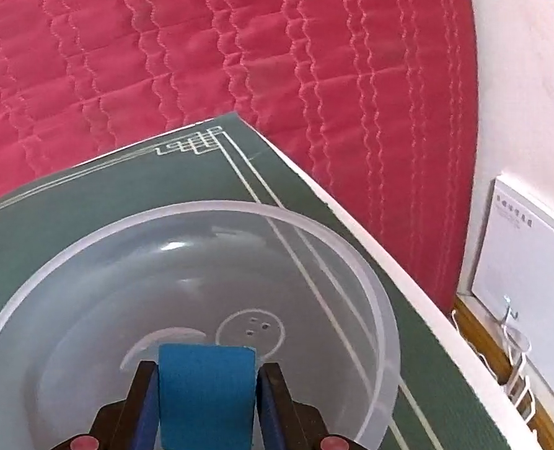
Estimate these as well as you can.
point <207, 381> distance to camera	103 millimetres
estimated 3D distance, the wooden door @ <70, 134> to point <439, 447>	can't see any wooden door
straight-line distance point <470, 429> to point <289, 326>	111 millimetres
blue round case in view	no
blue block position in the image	<205, 399>
